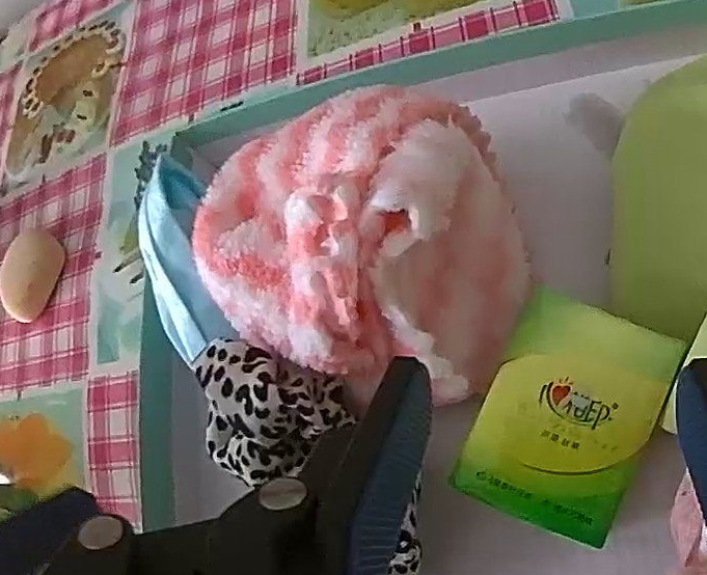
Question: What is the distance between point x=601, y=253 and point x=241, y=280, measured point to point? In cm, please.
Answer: Around 11.6 cm

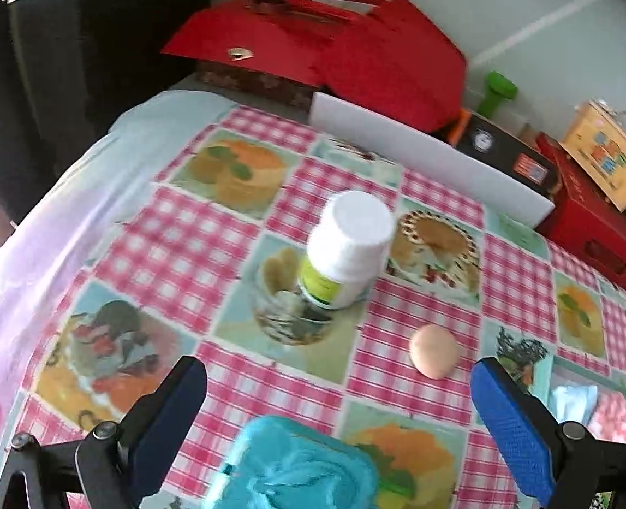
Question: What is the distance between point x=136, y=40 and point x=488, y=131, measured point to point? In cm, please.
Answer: Around 60.7 cm

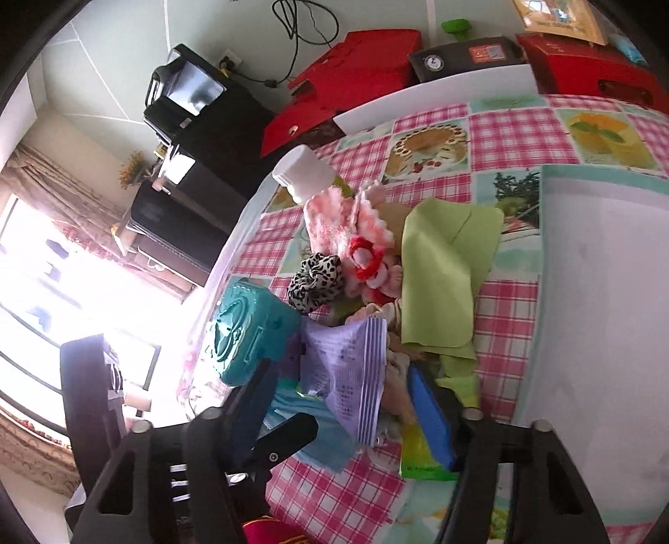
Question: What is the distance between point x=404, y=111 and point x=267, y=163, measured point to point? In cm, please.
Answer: Around 49.3 cm

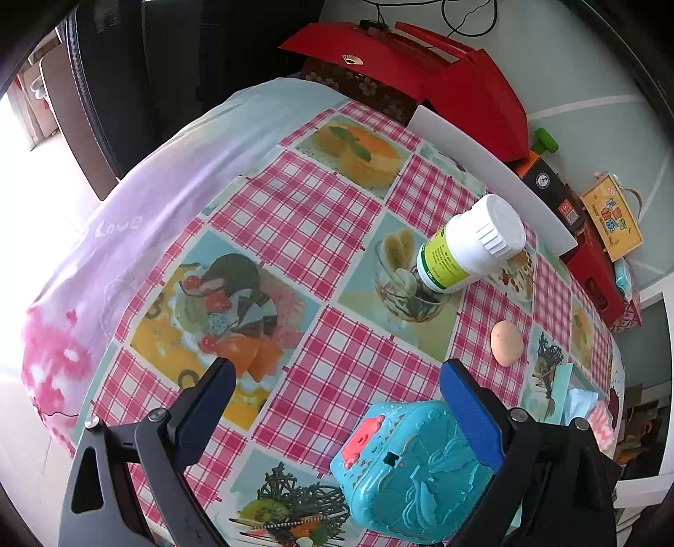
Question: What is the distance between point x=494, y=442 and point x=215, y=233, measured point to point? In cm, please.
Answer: Around 22.4 cm

